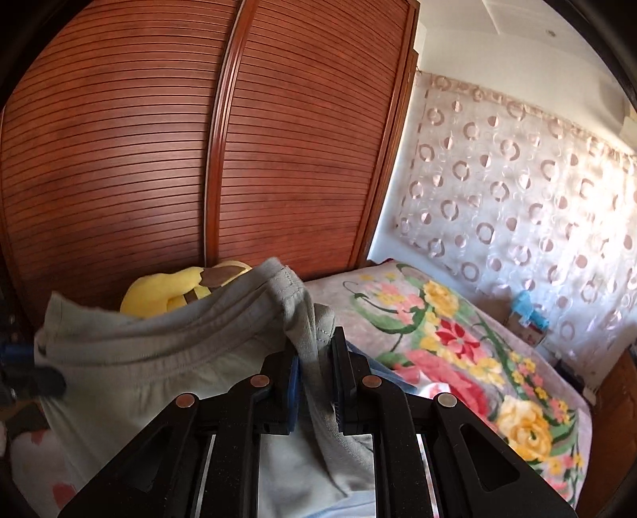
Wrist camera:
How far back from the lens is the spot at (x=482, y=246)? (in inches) The spot at (x=482, y=246) appears at a camera distance of 51.4 inches.
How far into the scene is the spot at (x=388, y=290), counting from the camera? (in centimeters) The spot at (x=388, y=290) appears at a camera distance of 91.7 centimeters.
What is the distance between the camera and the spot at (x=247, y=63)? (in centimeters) The z-distance from the camera to the spot at (x=247, y=63) is 52.2 centimeters.
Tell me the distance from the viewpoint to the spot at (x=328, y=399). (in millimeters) The spot at (x=328, y=399) appears at a camera distance of 97 millimeters.
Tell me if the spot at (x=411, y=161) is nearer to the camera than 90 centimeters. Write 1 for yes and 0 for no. 0
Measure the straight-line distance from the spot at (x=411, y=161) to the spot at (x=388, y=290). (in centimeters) The 3D distance between the spot at (x=411, y=161) and the spot at (x=388, y=290) comes to 104.7 centimeters.
